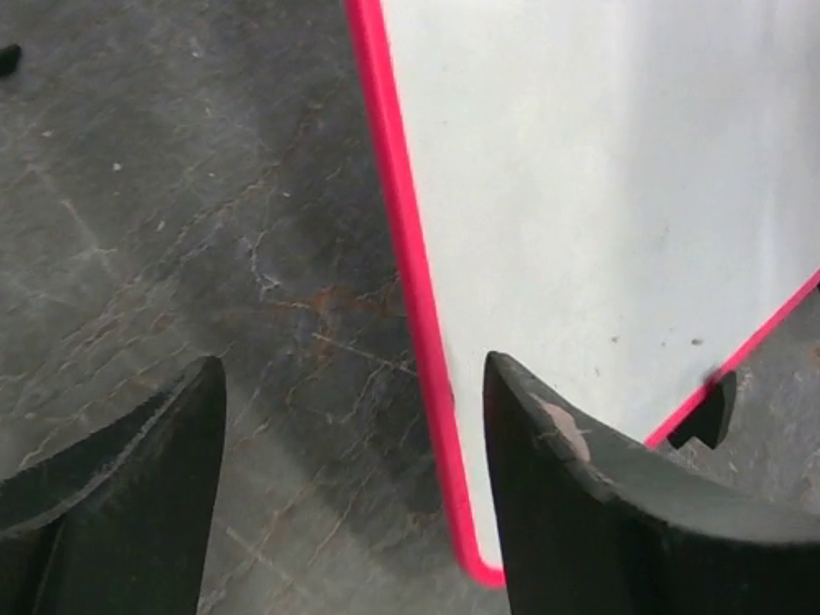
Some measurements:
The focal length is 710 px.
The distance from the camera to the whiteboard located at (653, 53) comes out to 205 mm.
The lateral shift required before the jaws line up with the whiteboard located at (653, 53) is 87 mm to the right.
